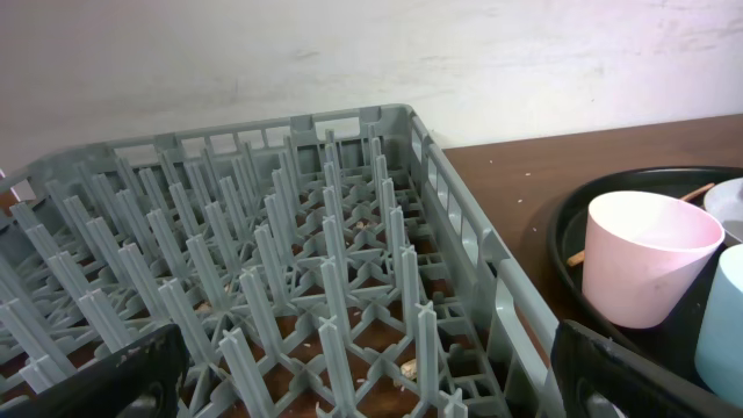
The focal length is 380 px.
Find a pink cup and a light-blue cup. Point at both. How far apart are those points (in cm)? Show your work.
Pink cup: pixel (654, 276), depth: about 24.3 cm
Light-blue cup: pixel (718, 359), depth: about 22.5 cm
Gap across the image: about 5.2 cm
Depth gap = 24.3 - 22.5 = 1.8 cm
Straight-line distance = sqrt(gap across the image^2 + depth gap^2) = sqrt(5.2^2 + 1.8^2) = 5.5 cm
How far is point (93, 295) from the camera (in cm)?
24.1
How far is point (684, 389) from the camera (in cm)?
6.1
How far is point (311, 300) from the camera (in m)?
0.325
